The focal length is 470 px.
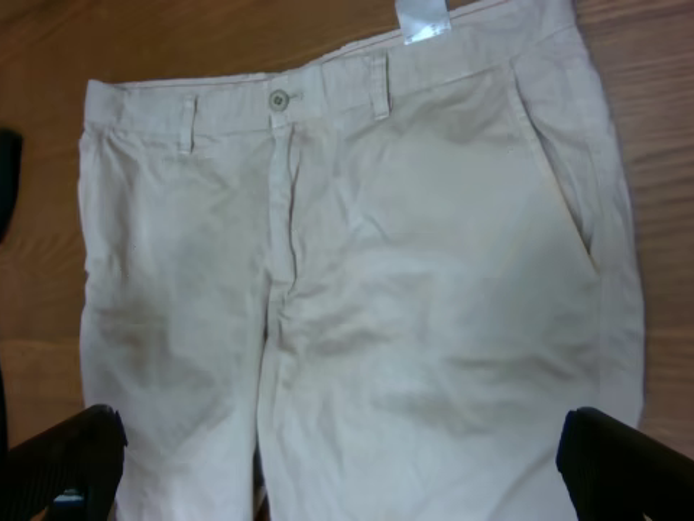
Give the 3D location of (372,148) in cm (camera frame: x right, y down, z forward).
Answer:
(2.0, -9.0, 37.9)

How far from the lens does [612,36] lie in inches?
12.21

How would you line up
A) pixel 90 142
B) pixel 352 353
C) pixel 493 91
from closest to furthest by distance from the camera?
pixel 493 91 < pixel 352 353 < pixel 90 142

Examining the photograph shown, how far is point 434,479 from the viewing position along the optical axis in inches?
14.70

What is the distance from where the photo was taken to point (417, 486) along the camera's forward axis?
14.92 inches

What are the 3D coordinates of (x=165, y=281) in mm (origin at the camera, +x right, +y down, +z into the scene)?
(-180, 21, 462)

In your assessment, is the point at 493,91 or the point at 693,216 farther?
the point at 493,91

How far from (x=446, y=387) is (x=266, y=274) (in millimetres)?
183

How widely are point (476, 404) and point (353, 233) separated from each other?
0.16 meters

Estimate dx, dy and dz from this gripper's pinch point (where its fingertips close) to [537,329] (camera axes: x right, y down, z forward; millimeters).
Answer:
(136, 14, 239)

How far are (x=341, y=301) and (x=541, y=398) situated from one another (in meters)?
0.17

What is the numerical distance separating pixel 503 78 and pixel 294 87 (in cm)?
17.2

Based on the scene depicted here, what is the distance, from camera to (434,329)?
36.9 centimetres

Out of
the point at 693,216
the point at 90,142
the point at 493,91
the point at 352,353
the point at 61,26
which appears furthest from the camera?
the point at 61,26

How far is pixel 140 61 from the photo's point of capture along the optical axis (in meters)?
0.47

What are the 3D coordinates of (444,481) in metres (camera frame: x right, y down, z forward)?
(0.077, 0.174, 0.371)

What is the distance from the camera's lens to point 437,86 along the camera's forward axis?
1.166 ft

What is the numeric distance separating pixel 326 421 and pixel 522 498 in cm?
16.0

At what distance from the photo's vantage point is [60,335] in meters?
0.54

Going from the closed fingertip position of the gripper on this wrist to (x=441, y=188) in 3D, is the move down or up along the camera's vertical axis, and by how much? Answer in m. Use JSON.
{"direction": "up", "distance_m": 0.089}

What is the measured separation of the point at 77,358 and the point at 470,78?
50.9cm

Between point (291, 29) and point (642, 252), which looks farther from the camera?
point (291, 29)

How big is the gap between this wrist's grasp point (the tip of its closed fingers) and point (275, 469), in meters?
0.34

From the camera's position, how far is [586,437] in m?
0.09

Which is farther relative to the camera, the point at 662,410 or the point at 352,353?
the point at 352,353

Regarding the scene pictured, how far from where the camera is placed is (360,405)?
1.252ft

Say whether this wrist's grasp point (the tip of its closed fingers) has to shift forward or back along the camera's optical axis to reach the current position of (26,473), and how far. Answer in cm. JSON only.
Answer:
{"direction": "back", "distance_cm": 2.8}
